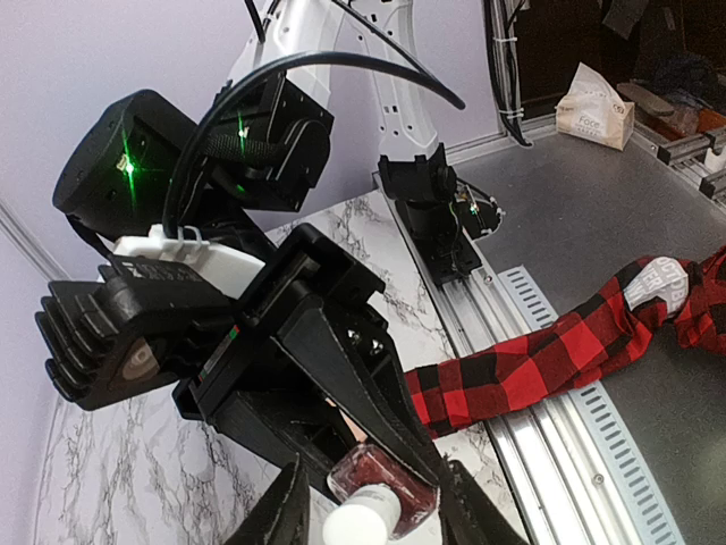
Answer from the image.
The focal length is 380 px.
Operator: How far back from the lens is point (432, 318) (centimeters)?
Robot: Around 46 cm.
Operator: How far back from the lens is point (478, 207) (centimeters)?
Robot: Around 57 cm.
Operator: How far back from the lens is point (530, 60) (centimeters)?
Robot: Around 99 cm.
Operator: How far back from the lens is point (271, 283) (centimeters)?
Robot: Around 15 cm.
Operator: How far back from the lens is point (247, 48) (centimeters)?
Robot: Around 24 cm.
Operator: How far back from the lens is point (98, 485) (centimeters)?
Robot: Around 40 cm.
